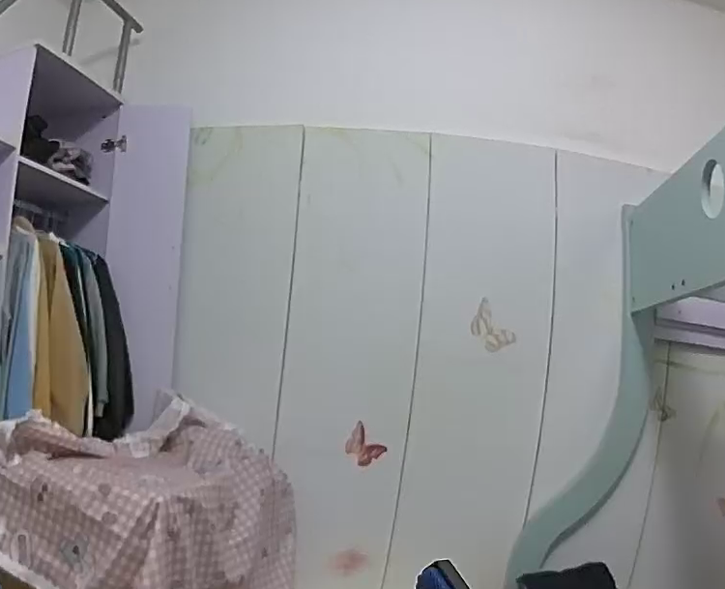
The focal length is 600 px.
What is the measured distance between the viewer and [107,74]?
201.3 centimetres

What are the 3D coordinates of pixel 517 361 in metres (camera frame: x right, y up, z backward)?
(0.470, -0.179, -1.752)

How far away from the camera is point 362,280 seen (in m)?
1.835

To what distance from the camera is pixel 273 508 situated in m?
1.513

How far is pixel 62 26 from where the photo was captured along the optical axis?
2.102 m

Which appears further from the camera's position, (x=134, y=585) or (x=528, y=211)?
(x=528, y=211)

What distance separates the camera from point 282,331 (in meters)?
1.832

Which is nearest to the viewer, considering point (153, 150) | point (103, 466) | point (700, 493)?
point (103, 466)

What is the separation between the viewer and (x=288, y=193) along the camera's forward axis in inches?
74.73

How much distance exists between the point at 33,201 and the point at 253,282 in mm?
756

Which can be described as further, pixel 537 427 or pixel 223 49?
pixel 223 49

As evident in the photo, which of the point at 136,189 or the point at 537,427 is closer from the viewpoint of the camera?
the point at 537,427

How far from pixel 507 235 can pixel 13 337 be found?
1.433m

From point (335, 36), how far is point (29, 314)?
138.5 centimetres

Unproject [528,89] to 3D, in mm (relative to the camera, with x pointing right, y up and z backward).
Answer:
(582, 696, -1886)

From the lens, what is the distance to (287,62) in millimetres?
1987

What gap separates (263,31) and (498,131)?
88.0 centimetres

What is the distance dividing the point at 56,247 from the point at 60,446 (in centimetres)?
56.2

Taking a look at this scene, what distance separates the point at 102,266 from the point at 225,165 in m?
0.529

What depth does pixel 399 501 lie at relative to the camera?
1.726 m

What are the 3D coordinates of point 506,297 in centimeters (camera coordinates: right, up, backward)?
(43.6, 0.5, -178.3)

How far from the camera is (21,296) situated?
52.65 inches

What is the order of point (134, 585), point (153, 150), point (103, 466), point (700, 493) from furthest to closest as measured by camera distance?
point (153, 150) > point (700, 493) > point (103, 466) > point (134, 585)
